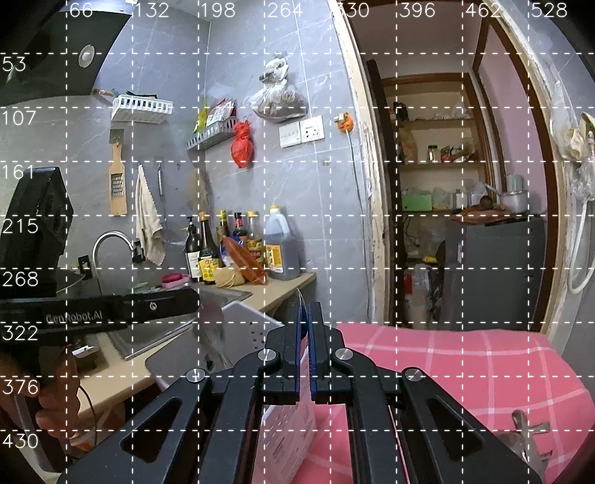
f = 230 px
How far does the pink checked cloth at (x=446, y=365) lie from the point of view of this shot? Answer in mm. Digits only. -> 248
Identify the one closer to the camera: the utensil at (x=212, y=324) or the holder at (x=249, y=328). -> utensil
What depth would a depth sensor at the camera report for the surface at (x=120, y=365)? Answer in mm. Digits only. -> 300
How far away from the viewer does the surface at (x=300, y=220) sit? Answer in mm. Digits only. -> 799
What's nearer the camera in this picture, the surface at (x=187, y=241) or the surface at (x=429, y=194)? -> surface at (x=187, y=241)
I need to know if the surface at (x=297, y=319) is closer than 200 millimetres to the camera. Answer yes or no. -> Yes
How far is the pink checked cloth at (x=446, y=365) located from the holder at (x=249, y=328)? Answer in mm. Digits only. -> 278
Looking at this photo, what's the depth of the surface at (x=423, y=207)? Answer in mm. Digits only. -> 1555
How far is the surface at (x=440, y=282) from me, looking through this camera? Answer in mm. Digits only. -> 1428
